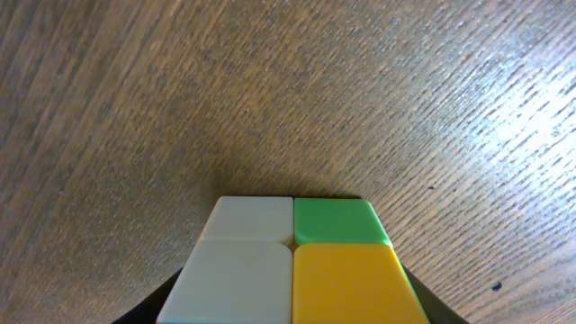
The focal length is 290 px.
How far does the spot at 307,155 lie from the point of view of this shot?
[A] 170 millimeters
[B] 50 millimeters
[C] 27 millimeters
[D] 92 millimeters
D
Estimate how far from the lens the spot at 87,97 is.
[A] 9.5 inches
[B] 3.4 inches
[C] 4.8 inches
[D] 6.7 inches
B
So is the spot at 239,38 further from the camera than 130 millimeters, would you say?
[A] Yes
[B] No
B
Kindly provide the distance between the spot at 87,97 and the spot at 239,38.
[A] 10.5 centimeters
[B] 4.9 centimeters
B
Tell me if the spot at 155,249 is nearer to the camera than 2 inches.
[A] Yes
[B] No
B
